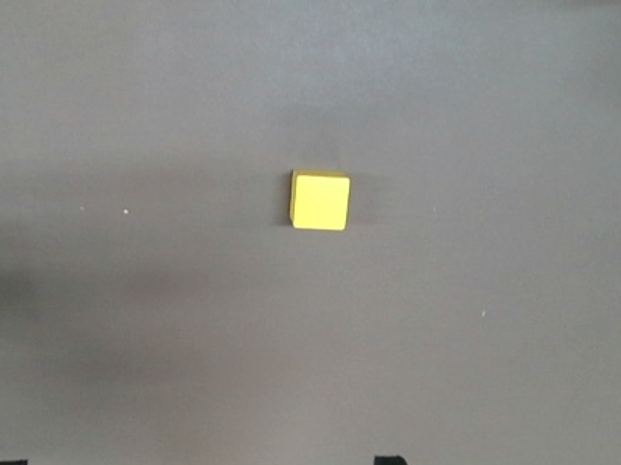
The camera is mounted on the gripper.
<question>From the camera, how far is the yellow block @ column 319, row 192?
A: 90.3 centimeters B: 54.4 centimeters</question>
<answer>B</answer>
<question>Give your best guess for how wide the yellow block @ column 319, row 192 is.
A: 11.3 centimeters B: 5.3 centimeters C: 23.8 centimeters</question>
<answer>B</answer>
